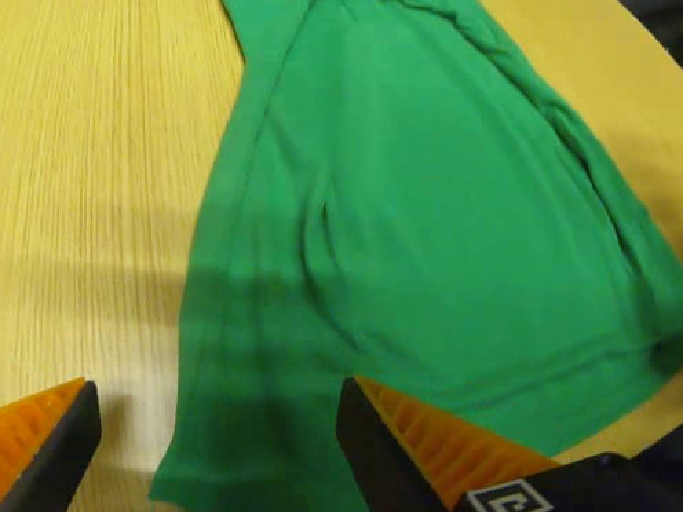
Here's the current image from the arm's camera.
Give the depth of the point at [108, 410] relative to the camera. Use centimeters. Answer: About 14.4 cm
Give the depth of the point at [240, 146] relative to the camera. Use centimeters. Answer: About 19.6 cm
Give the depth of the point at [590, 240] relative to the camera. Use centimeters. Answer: About 24.2 cm
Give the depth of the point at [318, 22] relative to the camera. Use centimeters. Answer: About 24.9 cm
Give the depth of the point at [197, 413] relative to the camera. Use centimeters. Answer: About 15.3 cm
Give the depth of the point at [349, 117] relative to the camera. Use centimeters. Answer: About 22.2 cm
